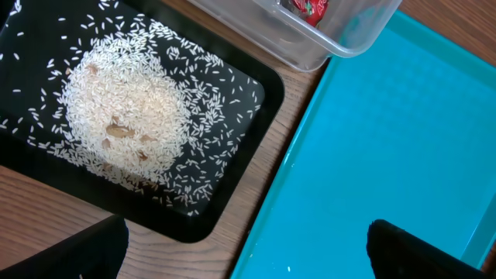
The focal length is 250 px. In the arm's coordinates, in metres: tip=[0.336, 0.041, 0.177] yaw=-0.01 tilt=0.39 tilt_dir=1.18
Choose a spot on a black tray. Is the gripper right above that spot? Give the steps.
Black tray: at (23, 158)
Where the gripper would land: (222, 155)
Error right in the picture ≈ -0.189 m
Error up in the picture ≈ 0.000 m
Picture right, in the arm's axes = (cos(yaw), sin(yaw)) = (cos(-0.01), sin(-0.01)) = (1.000, -0.010)
Picture up, in the arm's axes = (-sin(yaw), cos(yaw)) = (0.010, 1.000)
Move = error right * picture right + error up * picture up = -0.189 * (1.000, -0.010) + 0.000 * (0.010, 1.000) = (-0.189, 0.002) m
Target = tip + move = (0.336, 0.041) + (-0.189, 0.002) = (0.147, 0.043) m
Length of the move = sqrt((-0.189)^2 + 0.002^2) = 0.189 m
Lined up (within 0.02 m)? 0.189 >= 0.02, so no
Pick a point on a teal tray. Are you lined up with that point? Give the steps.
Teal tray: at (390, 159)
Where the gripper would land: (222, 155)
Error right in the picture ≈ 0.200 m
Error up in the picture ≈ -0.007 m
Picture right, in the arm's axes = (cos(yaw), sin(yaw)) = (cos(-0.01), sin(-0.01)) = (1.000, -0.010)
Picture up, in the arm's axes = (-sin(yaw), cos(yaw)) = (0.010, 1.000)
Move = error right * picture right + error up * picture up = 0.200 * (1.000, -0.010) + (-0.007) * (0.010, 1.000) = (0.200, -0.009) m
Target = tip + move = (0.336, 0.041) + (0.200, -0.009) = (0.536, 0.032) m
Length of the move = sqrt(0.200^2 + (-0.009)^2) = 0.200 m
Lined up (within 0.02 m)? 0.200 >= 0.02, so no
